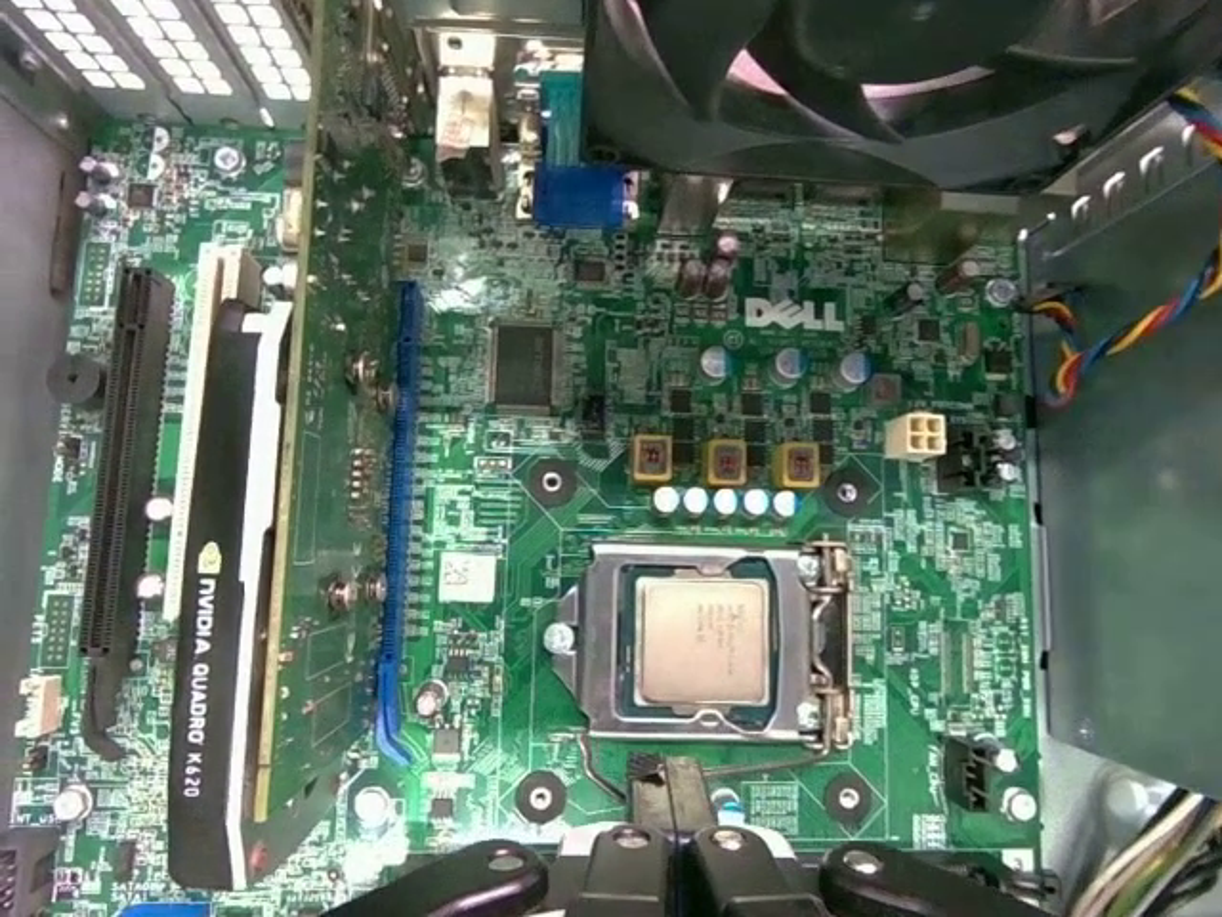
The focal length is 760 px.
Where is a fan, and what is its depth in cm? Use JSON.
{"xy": [951, 94], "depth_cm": 13.7}
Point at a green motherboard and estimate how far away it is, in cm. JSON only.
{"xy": [604, 400], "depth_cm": 18.3}
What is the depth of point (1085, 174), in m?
0.19
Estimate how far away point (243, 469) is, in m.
0.11
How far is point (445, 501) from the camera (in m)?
0.19
